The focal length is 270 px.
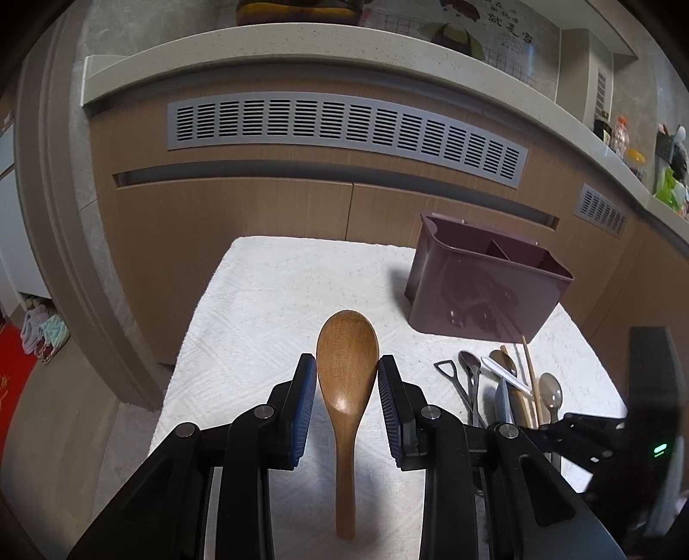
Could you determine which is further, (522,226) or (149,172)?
(522,226)

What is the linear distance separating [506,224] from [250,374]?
0.472 metres

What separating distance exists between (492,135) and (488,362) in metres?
0.342

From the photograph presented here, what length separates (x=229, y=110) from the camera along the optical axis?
284 mm

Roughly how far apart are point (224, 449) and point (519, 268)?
260 mm

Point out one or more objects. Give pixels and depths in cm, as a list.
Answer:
- wooden spoon [347, 388]: 12.5 cm

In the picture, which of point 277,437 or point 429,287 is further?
point 429,287

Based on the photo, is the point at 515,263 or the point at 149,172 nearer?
the point at 515,263

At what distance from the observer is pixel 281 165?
35.2 centimetres

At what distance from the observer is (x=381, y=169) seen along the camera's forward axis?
356 mm

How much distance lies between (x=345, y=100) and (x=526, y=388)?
1.347ft

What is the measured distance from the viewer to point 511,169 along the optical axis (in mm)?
351

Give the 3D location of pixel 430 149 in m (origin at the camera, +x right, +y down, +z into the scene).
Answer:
(0.126, -0.209, 0.337)

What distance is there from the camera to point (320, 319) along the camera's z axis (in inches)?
10.56

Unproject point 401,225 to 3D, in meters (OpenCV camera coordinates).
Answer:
(0.091, -0.106, 0.414)

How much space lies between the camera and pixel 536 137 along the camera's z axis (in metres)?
0.310

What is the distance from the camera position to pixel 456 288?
235 mm

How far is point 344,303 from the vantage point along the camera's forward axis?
293mm
